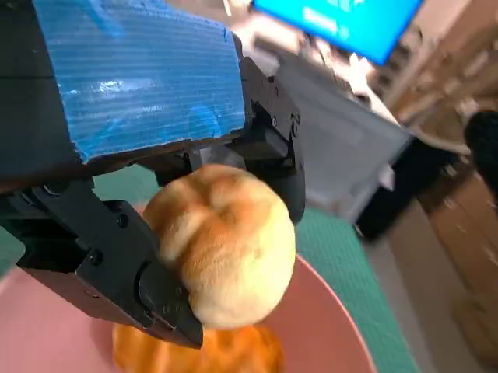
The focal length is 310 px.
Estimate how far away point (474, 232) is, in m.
2.076
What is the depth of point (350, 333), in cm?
20.9
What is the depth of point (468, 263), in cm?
203.6
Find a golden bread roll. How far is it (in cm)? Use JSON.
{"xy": [247, 349], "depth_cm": 21.4}
